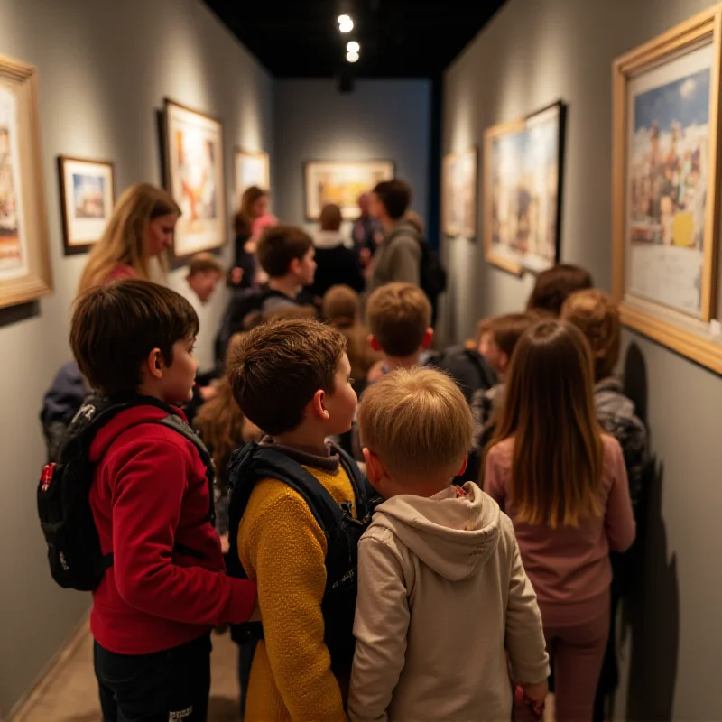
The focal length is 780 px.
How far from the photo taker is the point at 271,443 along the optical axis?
4.97 ft

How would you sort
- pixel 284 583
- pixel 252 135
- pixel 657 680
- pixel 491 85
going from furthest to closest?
pixel 252 135, pixel 491 85, pixel 657 680, pixel 284 583

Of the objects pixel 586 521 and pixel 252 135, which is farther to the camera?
pixel 252 135

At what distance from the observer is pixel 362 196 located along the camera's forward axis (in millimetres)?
10281

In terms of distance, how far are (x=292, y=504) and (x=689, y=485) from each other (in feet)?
4.74

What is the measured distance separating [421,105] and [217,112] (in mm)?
5348

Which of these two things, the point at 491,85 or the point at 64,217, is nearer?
the point at 64,217

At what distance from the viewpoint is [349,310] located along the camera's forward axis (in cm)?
396

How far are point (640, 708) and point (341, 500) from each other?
183cm

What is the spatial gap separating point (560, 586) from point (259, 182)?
7.53 m

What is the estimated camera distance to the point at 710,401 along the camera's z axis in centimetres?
215

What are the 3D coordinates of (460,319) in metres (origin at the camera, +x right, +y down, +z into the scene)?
(1.07, -0.44, 8.40)

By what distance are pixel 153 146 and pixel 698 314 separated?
3.58m

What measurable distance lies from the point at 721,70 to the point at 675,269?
62 cm

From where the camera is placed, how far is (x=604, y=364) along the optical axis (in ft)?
8.61

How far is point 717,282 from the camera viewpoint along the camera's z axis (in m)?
2.11

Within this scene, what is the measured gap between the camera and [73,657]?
328 cm

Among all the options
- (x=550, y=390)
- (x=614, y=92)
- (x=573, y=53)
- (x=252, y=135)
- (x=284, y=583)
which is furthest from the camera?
(x=252, y=135)

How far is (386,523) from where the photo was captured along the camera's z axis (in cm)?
140

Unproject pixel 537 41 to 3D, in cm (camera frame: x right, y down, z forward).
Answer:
(105, -190, 467)

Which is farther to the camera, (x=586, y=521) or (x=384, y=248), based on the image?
(x=384, y=248)

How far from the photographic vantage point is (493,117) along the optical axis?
21.1 feet

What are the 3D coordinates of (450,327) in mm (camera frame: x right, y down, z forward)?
(1063, -401, 9289)
